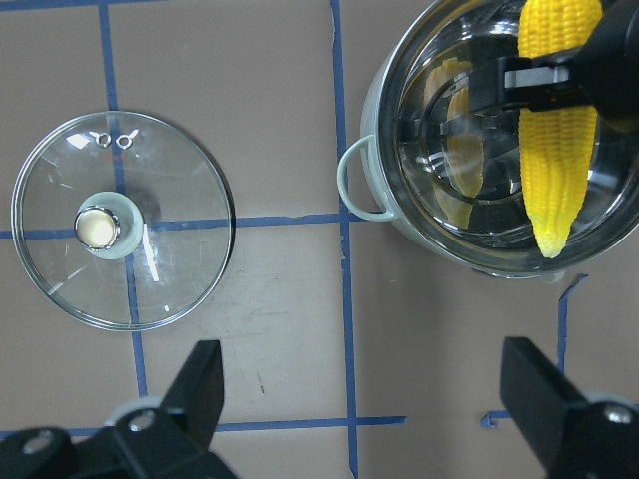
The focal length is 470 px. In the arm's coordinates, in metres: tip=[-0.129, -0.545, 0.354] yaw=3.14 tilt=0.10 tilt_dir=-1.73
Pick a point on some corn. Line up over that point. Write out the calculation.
Corn: at (555, 139)
Going straight down, the gripper lands at: (341, 238)
Gap right in the picture ~ 0.136 m
Gap up in the picture ~ 0.084 m
Picture right, in the arm's axes = (cos(yaw), sin(yaw)) = (cos(3.14), sin(3.14)) = (-1.000, 0.002)
Picture up, in the arm's axes = (-sin(yaw), cos(yaw)) = (-0.002, -1.000)
Move = gap right * picture right + gap up * picture up = 0.136 * (-1.000, 0.002) + 0.084 * (-0.002, -1.000) = (-0.136, -0.084) m
New position = tip + move = (-0.129, -0.545) + (-0.136, -0.084) = (-0.265, -0.629) m
Length of the move = sqrt((-0.136)**2 + (-0.084)**2) = 0.160 m
Lined up before moving (within 0.02 m)? 0.160 >= 0.02, so no
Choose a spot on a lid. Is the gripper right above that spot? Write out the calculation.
Lid: at (121, 209)
Going straight down, the gripper lands at: (341, 238)
Gap right in the picture ~ -0.216 m
Gap up in the picture ~ 0.038 m
Picture right, in the arm's axes = (cos(yaw), sin(yaw)) = (cos(3.14), sin(3.14)) = (-1.000, 0.002)
Picture up, in the arm's axes = (-sin(yaw), cos(yaw)) = (-0.002, -1.000)
Move = gap right * picture right + gap up * picture up = -0.216 * (-1.000, 0.002) + 0.038 * (-0.002, -1.000) = (0.216, -0.038) m
New position = tip + move = (-0.129, -0.545) + (0.216, -0.038) = (0.087, -0.583) m
Length of the move = sqrt(0.216**2 + (-0.038)**2) = 0.219 m
Lined up (within 0.02 m)? 0.219 >= 0.02, so no
